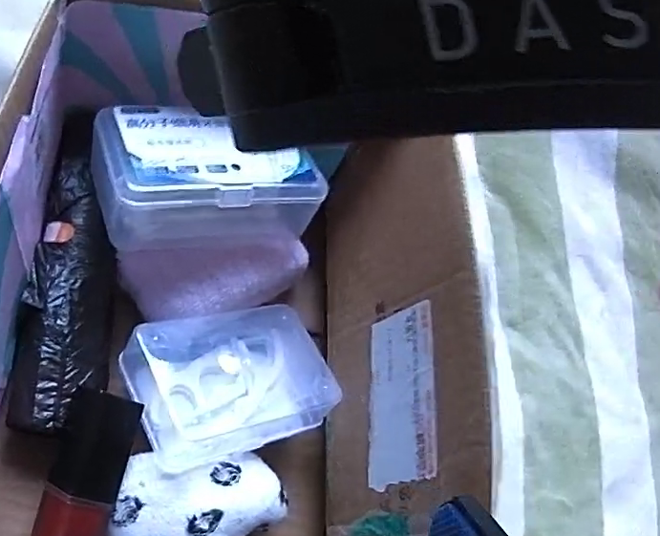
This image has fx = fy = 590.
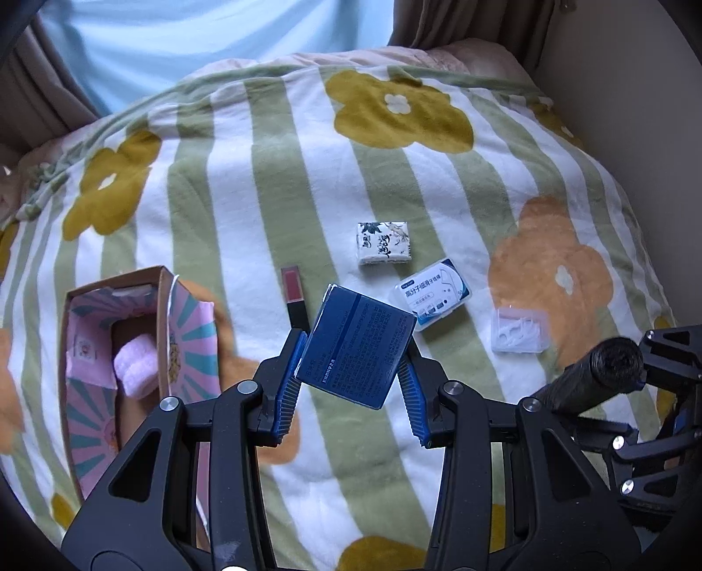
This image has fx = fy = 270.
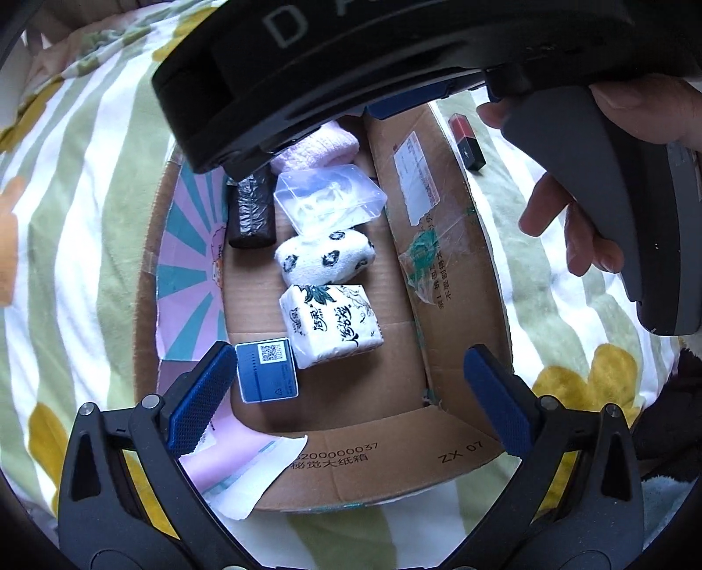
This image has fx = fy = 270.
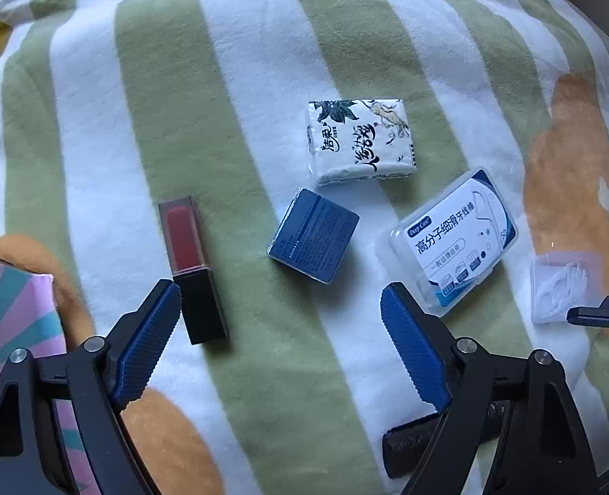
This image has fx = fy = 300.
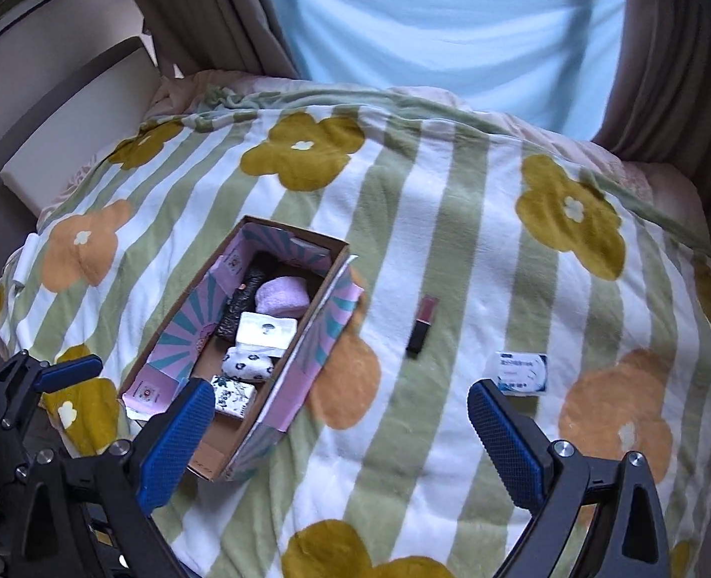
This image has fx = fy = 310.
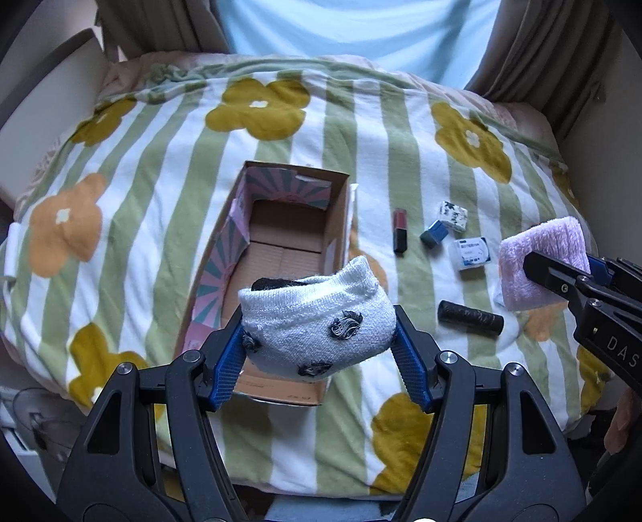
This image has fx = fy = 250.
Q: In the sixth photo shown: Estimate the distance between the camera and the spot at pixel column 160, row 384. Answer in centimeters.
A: 6.0 centimeters.
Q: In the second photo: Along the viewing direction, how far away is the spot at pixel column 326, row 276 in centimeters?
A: 32.0 centimeters.
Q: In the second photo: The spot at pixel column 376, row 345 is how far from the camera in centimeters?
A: 9.9 centimeters.
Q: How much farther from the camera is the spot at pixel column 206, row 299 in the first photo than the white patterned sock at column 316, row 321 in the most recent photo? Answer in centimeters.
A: 15.2 centimeters.
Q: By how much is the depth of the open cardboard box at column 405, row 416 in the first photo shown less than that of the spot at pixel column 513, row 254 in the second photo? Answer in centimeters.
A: 11.3 centimeters.
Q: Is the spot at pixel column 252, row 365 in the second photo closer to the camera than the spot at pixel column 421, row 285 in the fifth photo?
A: Yes.
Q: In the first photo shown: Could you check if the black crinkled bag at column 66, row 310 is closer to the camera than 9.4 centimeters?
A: No.
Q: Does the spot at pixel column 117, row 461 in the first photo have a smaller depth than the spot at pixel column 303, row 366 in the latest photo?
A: No.
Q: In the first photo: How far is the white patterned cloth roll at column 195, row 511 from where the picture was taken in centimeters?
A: 19.2 centimeters.
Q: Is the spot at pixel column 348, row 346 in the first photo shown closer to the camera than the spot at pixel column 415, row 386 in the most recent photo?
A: No.
